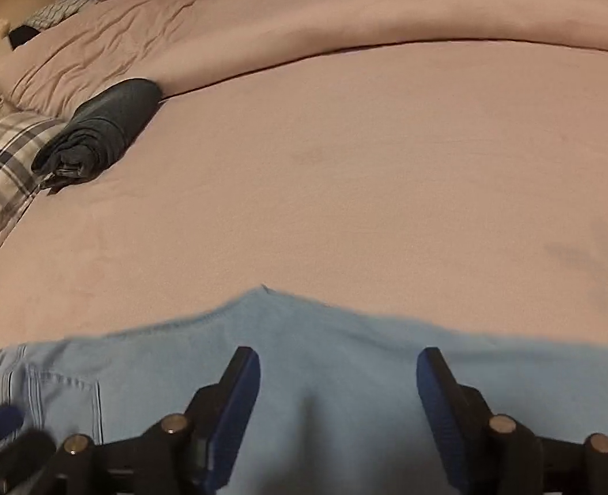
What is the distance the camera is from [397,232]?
24.0 centimetres

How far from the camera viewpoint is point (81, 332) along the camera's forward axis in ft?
0.89

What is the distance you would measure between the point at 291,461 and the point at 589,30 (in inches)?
25.62

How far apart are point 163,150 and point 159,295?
27.8 cm

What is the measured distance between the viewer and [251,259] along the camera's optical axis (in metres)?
0.27

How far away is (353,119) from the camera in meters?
0.36

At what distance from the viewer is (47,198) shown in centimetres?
55.2

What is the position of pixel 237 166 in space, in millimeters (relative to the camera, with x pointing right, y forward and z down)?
(-71, 363, -85)

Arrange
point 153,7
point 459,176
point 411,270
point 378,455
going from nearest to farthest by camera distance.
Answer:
point 378,455
point 411,270
point 459,176
point 153,7

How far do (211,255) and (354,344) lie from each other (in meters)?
0.15

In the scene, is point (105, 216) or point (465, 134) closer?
point (465, 134)

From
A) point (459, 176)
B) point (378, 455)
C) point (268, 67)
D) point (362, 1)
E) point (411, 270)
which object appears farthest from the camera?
point (268, 67)

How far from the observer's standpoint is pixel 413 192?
26.2cm

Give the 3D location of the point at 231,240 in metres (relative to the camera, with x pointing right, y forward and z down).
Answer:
(-0.059, 0.286, -0.006)

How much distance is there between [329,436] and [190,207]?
256mm

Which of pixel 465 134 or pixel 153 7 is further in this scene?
pixel 153 7

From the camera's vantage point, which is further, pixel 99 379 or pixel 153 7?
pixel 153 7

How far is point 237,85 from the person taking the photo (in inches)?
21.74

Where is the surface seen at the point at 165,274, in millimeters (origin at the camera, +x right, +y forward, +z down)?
(-119, 285, 22)

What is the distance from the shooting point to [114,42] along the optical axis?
32.19 inches

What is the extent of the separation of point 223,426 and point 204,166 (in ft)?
1.14

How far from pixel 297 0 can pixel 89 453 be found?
0.81 m

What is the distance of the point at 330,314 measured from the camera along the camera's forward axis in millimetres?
206
